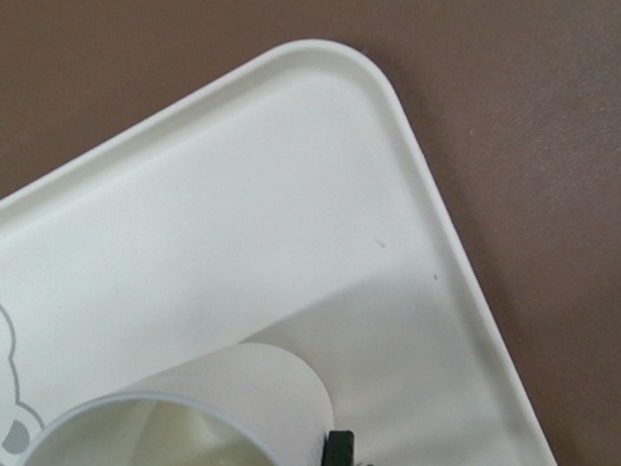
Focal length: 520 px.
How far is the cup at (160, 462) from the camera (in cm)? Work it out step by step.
Real size ≈ 7.3 cm
Edges: (21, 462), (320, 463)
Size in pixels = sqrt((320 - 21)^2 + (463 - 462)^2) = 299 px
Distance from the camera = focal length * real size / size in pixels = 520 * 7.3 / 299 = 12.7 cm
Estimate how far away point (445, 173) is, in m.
0.183
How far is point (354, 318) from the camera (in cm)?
19.0
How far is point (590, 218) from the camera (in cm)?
17.5
